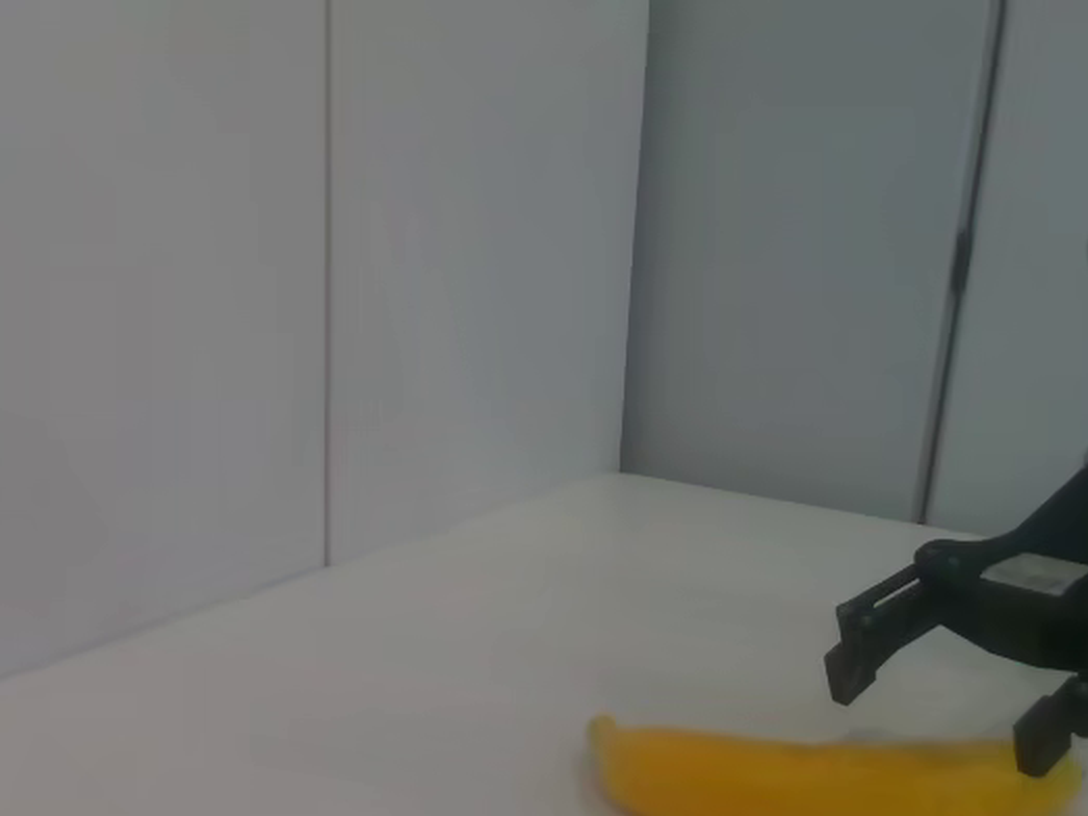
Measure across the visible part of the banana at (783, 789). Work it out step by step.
Actual size: about 17.5 cm
Edges: (597, 779), (1066, 806)
Apparent size = sqrt((1066 - 597)^2 + (806 - 779)^2) = 470 px
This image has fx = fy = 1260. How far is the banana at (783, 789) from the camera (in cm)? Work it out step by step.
Distance from the camera = focal length * actual size / apparent size = 1260 * 17.5 / 470 = 46.9 cm
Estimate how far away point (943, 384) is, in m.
0.88
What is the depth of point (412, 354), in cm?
75.8
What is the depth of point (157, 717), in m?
0.53
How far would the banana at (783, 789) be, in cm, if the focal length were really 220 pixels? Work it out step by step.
Distance from the camera = focal length * actual size / apparent size = 220 * 17.5 / 470 = 8.2 cm
